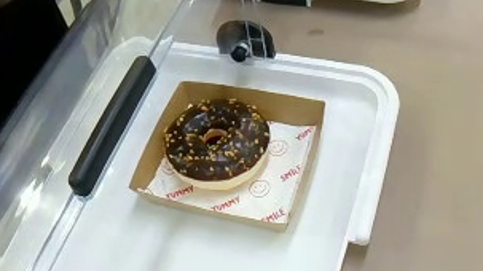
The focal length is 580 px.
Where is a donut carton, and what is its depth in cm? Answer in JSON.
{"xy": [263, 200], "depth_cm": 48.1}
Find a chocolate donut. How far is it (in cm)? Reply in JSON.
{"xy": [219, 139], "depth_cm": 49.7}
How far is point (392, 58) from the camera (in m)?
0.550
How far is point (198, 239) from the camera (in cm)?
47.8
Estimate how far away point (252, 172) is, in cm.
48.5
